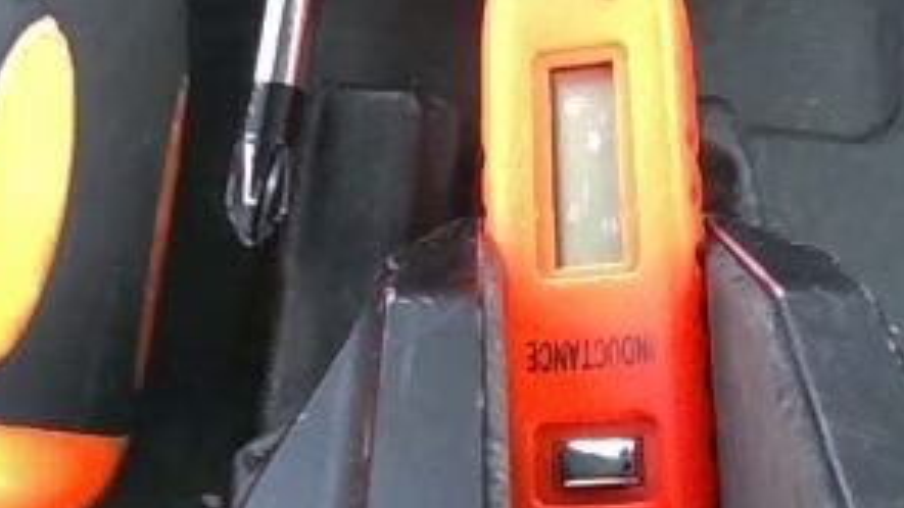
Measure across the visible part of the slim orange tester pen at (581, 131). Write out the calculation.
Actual span ~ 1.7 cm
Edges: (487, 136), (698, 126)
Apparent span = sqrt((698 - 487)**2 + (136 - 126)**2) = 211 px
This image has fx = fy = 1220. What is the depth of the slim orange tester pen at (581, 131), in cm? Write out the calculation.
Depth = focal length * actual span / apparent span = 1220 * 1.7 / 211 = 9.8 cm
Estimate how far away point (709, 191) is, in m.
0.115
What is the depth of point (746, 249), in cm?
8.8
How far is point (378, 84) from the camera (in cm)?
12.4
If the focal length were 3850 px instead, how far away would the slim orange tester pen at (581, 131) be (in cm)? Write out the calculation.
Depth = focal length * actual span / apparent span = 3850 * 1.7 / 211 = 31.0 cm
